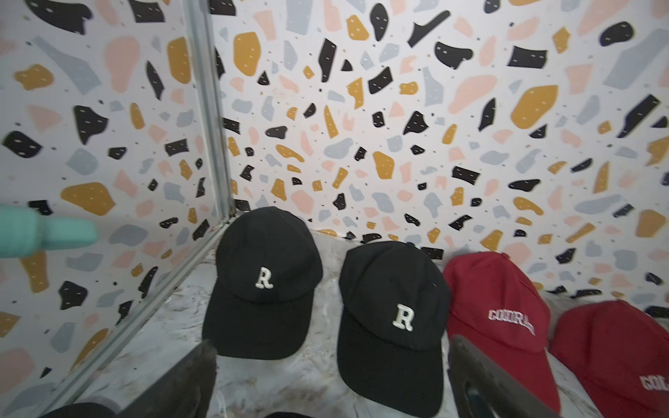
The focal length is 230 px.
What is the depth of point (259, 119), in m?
0.487
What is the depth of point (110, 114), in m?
0.315
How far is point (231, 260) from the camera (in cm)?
40.8
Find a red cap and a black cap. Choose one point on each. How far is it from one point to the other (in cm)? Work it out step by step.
Red cap: pixel (500, 314), depth: about 37.0 cm
Black cap: pixel (268, 258), depth: about 37.1 cm
Difference across the image: about 37.8 cm
Depth difference = 37.1 - 37.0 = 0.1 cm
Total distance = sqrt(difference across the image^2 + depth difference^2) = sqrt(37.8^2 + 0.1^2) = 37.8 cm
